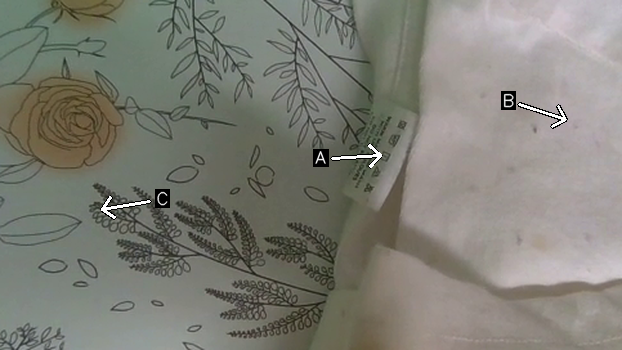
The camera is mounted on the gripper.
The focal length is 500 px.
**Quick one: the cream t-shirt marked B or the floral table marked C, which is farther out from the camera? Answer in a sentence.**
The cream t-shirt is further.

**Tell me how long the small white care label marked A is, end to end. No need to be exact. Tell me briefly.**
3 centimeters, roughly.

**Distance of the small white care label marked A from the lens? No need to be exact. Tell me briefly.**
Maybe 15 centimeters.

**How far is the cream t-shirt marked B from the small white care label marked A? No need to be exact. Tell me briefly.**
Roughly 7 centimeters in a straight line.

